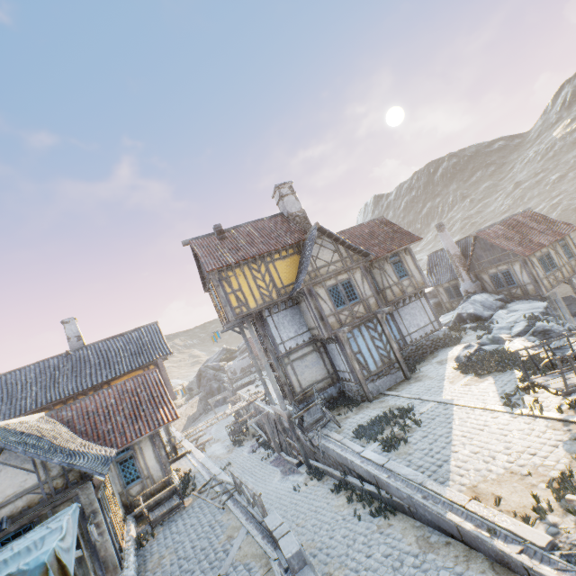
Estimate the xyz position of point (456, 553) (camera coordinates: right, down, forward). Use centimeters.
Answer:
(368, 579, 629)

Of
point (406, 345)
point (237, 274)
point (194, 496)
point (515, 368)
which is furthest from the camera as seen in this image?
point (406, 345)

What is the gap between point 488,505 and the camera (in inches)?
255

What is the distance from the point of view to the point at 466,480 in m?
7.42

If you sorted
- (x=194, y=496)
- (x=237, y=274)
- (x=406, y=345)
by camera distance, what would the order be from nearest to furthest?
(x=194, y=496) → (x=237, y=274) → (x=406, y=345)

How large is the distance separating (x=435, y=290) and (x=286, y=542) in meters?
27.3

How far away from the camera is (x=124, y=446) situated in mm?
14016

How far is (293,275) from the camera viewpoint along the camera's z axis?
58.7ft

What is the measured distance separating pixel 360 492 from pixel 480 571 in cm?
574

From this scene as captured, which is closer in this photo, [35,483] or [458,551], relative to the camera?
[458,551]

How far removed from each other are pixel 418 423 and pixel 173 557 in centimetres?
963

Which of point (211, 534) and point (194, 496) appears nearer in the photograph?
point (211, 534)

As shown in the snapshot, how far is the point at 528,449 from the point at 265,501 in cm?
1286

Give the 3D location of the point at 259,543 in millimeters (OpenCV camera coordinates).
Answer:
(-823, 7406, 8359)

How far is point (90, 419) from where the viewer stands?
1486 centimetres

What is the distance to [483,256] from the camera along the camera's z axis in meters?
22.9

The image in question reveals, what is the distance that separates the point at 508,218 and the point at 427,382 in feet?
60.9

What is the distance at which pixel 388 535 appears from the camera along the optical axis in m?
7.91

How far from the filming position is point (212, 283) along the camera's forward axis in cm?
1666

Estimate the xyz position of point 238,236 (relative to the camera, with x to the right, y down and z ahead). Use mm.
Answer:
(-3279, -3397, 18906)

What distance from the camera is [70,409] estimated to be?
49.9 ft

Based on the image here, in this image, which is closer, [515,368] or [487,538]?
[487,538]

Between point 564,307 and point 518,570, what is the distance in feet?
74.0
